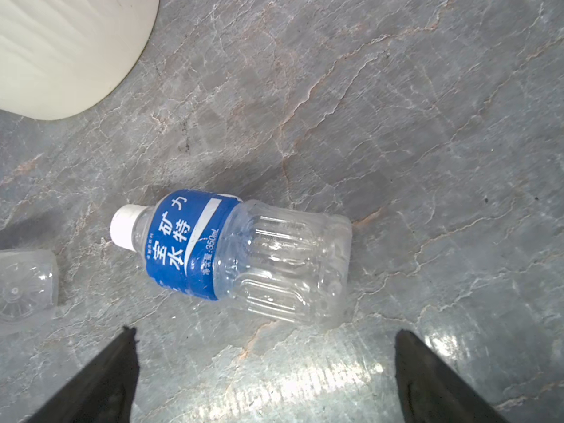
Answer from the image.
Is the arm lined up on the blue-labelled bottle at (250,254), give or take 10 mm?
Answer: no
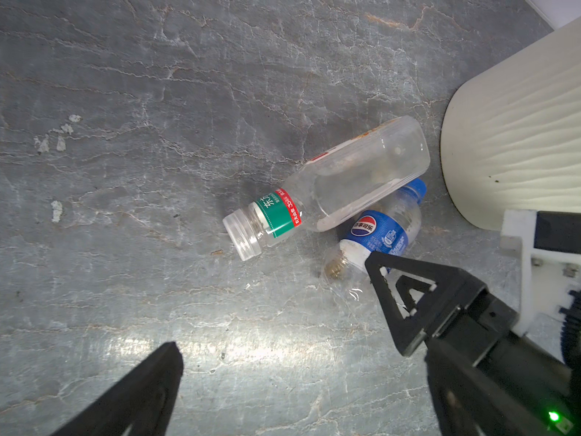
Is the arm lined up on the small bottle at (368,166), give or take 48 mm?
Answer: no
